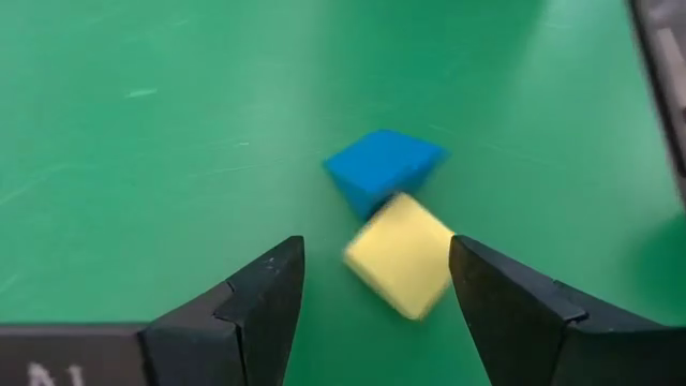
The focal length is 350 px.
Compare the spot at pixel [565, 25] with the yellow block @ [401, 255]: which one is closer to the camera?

Closer: the yellow block @ [401, 255]

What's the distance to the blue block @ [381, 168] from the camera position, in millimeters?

120 millimeters from the camera.

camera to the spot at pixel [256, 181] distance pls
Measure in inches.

5.2 inches.

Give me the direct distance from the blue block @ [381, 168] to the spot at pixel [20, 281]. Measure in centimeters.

Roughly 12.7 centimeters in a straight line.

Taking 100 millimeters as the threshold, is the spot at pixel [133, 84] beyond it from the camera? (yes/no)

yes

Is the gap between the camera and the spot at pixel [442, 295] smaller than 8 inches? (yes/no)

yes

